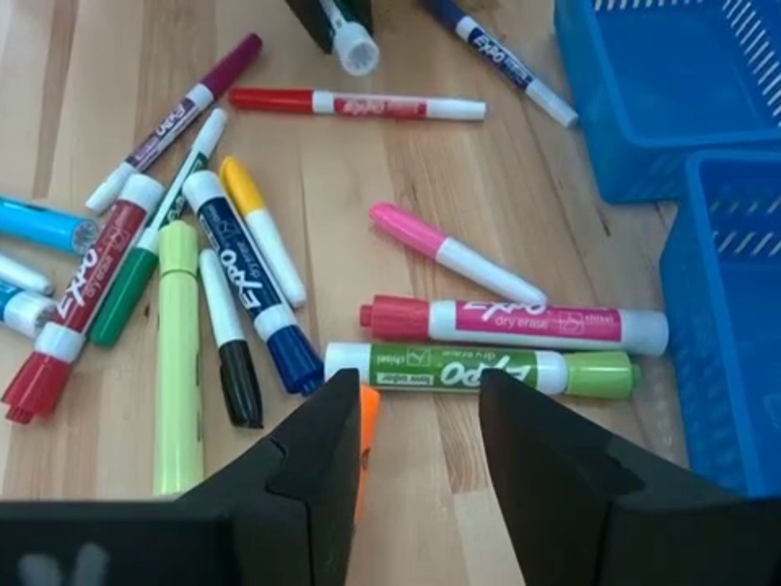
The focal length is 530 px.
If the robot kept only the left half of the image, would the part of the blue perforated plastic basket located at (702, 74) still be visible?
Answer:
no
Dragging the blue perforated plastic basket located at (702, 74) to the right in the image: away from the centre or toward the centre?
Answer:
away from the centre
